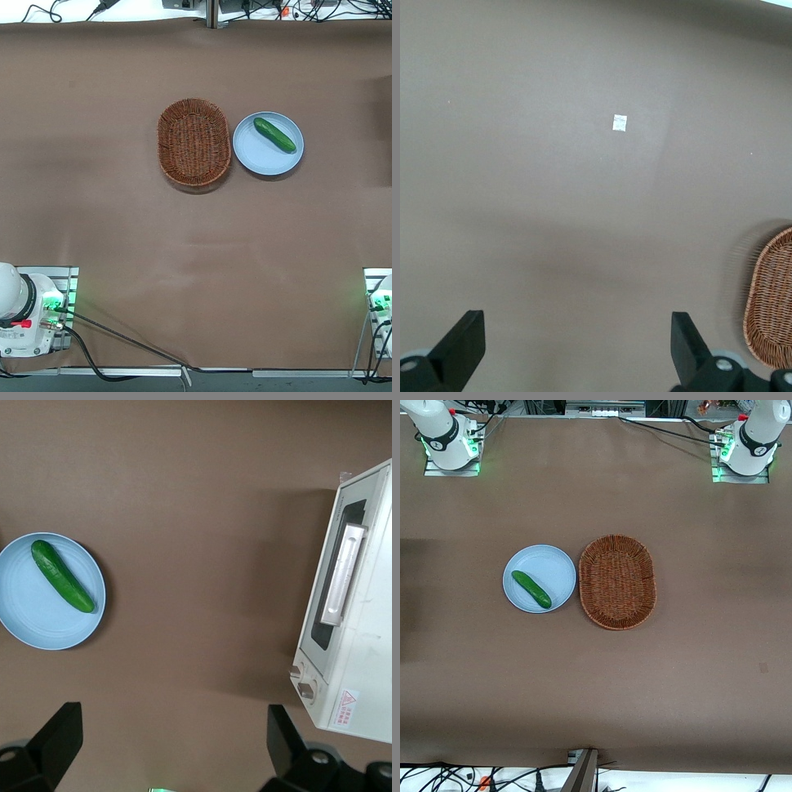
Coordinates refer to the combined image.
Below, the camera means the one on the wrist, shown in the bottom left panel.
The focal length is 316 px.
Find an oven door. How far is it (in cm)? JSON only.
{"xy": [334, 575], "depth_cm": 40.5}
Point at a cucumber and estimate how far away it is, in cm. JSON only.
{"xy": [62, 575], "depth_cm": 57.3}
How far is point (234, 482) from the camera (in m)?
0.574
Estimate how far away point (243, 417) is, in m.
0.556
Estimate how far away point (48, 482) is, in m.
0.587
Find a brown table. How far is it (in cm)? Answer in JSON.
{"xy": [197, 498], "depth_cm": 58.1}
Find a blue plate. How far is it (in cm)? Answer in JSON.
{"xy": [25, 616], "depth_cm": 62.2}
